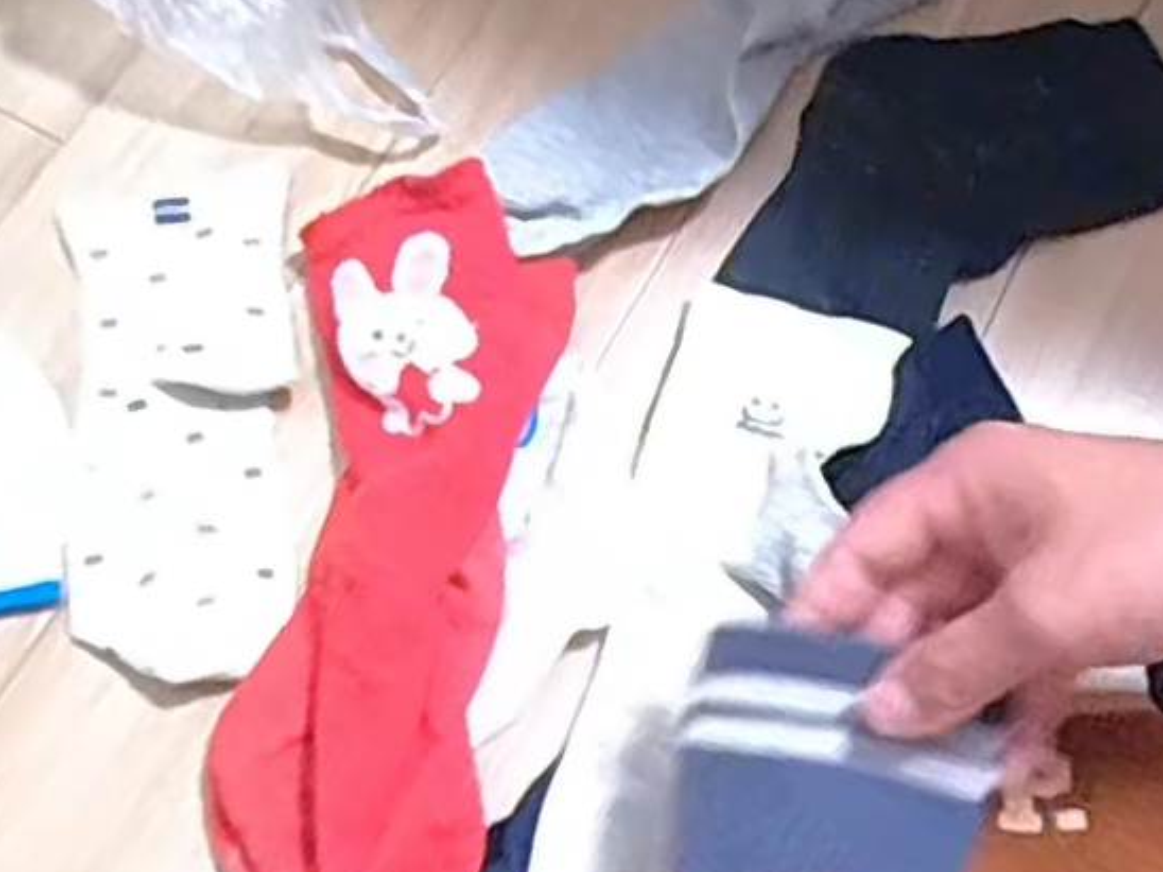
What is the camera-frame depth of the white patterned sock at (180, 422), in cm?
51.1
